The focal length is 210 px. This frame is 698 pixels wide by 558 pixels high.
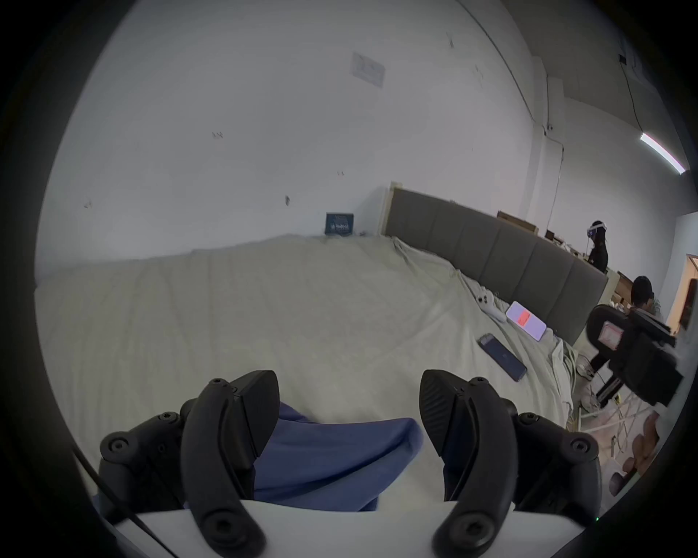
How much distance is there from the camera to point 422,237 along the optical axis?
95.5 centimetres

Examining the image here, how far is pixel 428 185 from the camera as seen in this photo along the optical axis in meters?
1.370

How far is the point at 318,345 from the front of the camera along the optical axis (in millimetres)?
387

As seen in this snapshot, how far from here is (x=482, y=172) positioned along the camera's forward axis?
1.737 metres

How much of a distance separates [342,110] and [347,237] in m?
0.667

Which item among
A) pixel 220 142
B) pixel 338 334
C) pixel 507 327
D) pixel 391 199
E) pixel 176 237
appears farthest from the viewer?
pixel 391 199

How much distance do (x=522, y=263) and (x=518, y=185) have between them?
365.5 centimetres

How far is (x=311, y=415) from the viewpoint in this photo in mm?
259

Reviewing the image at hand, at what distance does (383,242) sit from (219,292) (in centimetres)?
79.1

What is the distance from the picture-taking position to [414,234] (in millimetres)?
1002

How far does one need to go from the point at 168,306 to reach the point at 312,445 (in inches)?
17.84

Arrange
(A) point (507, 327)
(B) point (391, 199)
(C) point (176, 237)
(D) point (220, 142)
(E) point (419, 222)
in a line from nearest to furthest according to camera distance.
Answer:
(A) point (507, 327), (D) point (220, 142), (C) point (176, 237), (E) point (419, 222), (B) point (391, 199)

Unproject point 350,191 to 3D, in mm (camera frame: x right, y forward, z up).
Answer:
(7, 1056, 480)

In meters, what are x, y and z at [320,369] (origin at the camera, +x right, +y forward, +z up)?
(-0.052, 0.337, -0.156)

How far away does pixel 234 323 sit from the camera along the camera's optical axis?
1.275 feet

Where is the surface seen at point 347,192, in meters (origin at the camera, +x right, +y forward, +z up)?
(-0.013, 1.047, 0.472)

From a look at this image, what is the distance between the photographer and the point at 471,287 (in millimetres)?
693

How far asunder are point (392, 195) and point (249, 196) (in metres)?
0.765

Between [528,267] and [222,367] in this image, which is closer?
[222,367]

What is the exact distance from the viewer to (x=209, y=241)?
755 mm

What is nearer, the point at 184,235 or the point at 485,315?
the point at 485,315

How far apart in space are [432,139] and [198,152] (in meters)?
1.425

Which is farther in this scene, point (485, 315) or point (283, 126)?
point (283, 126)
